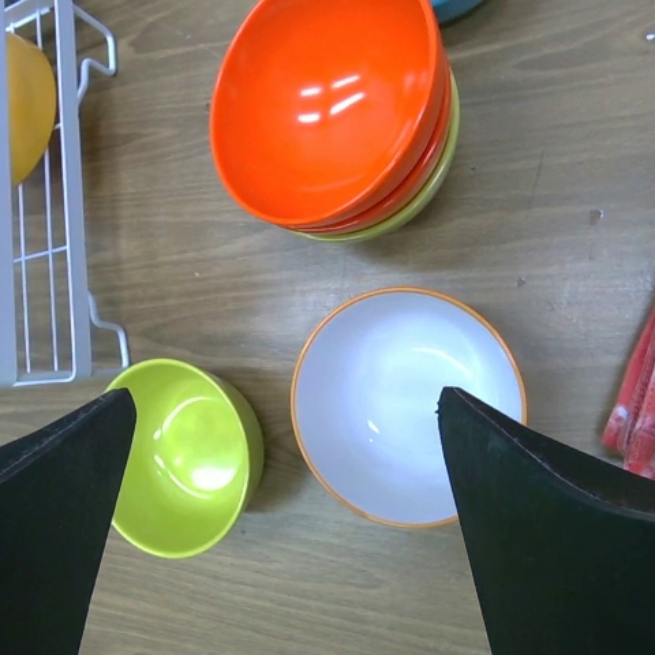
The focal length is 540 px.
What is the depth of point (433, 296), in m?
0.25
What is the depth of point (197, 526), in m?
0.32
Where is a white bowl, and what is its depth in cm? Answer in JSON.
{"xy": [408, 403], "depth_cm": 29.3}
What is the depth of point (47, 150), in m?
0.42
